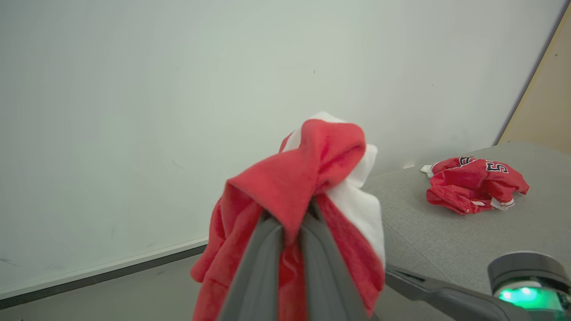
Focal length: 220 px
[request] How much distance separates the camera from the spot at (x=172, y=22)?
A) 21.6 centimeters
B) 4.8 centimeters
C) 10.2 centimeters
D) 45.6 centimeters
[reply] D) 45.6 centimeters
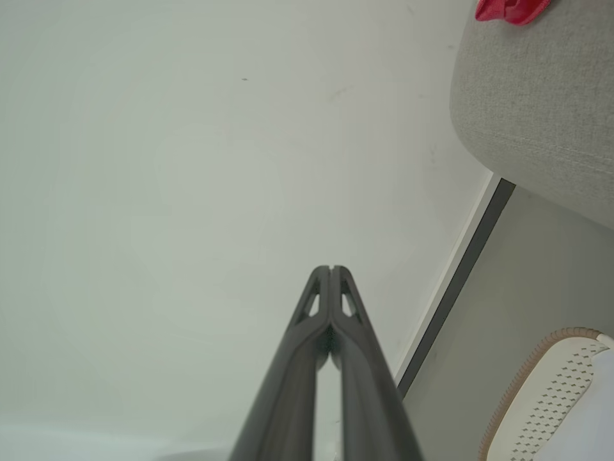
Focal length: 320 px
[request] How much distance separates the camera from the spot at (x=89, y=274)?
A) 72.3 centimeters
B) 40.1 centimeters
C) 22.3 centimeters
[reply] A) 72.3 centimeters
